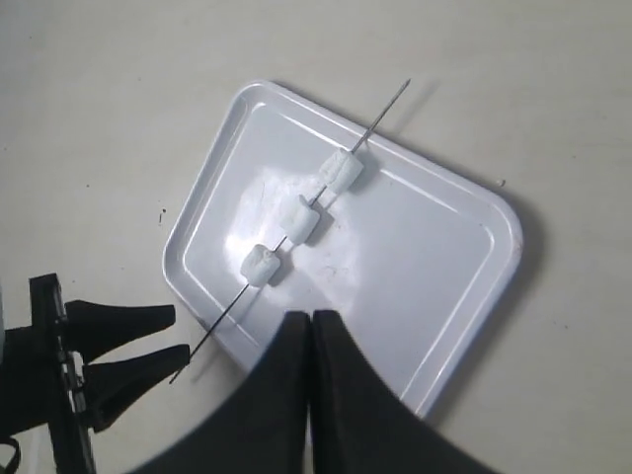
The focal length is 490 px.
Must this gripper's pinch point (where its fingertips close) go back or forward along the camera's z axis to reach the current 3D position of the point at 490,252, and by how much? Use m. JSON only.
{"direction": "forward", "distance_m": 0.153}

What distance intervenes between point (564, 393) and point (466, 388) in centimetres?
5.0

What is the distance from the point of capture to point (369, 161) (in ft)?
1.068

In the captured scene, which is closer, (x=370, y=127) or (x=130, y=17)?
(x=370, y=127)

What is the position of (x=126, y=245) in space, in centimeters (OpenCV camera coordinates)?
(-18.4, 2.9, 48.1)

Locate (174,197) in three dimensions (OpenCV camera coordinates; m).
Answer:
(-0.129, -0.018, 0.449)

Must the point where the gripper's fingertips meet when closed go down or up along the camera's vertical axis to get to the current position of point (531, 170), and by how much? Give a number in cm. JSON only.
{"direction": "up", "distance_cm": 5.7}

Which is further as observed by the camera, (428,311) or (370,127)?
(370,127)

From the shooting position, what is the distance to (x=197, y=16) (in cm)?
46.5

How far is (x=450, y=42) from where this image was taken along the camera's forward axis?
12.15 inches

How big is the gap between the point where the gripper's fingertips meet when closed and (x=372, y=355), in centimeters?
19.8

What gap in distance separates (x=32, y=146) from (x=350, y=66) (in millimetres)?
482

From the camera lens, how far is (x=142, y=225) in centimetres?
47.1

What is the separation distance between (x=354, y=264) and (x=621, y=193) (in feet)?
0.507

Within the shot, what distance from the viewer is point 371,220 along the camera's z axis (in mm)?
319

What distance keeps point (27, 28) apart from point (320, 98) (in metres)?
0.561

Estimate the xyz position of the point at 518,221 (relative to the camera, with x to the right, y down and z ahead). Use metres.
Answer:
(0.109, 0.003, 0.261)

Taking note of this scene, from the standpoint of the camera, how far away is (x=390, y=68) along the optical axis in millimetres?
332

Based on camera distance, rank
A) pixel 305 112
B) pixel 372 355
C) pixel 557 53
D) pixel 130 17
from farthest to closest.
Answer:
pixel 130 17
pixel 305 112
pixel 372 355
pixel 557 53

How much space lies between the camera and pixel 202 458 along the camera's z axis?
0.199 ft

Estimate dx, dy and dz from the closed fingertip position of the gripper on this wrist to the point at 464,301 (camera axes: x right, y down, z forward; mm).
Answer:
(86, 17, 158)

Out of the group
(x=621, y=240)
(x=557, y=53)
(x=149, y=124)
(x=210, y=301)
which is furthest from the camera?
(x=149, y=124)

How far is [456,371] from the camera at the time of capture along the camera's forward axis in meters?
0.277

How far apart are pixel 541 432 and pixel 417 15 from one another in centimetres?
25.9

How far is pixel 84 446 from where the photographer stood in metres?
0.281

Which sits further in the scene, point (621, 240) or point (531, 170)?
point (531, 170)

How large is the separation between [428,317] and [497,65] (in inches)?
6.07
